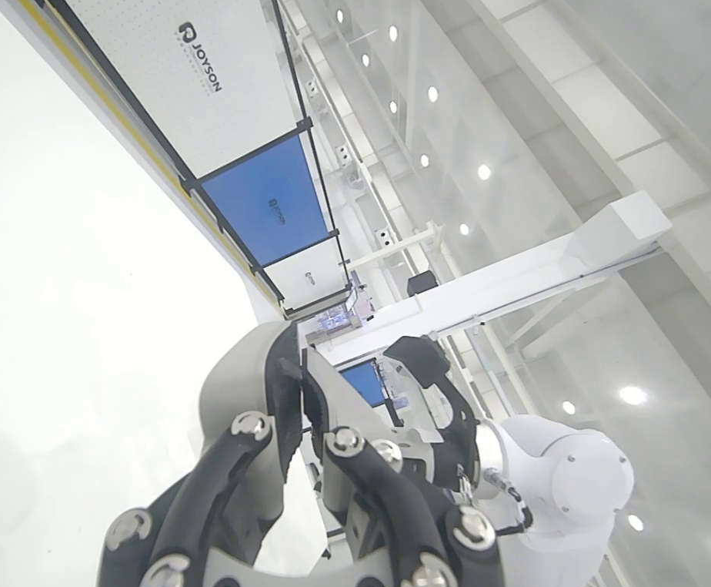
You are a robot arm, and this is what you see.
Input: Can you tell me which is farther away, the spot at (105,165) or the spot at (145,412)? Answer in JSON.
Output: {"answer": "spot at (105,165)"}
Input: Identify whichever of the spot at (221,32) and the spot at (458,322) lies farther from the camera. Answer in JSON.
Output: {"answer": "spot at (458,322)"}
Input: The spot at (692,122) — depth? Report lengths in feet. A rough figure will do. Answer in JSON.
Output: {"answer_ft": 10}
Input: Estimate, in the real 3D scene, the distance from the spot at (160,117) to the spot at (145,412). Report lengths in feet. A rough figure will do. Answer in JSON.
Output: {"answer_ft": 6}
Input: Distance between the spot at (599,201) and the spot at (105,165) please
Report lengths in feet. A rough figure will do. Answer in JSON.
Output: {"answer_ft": 13}
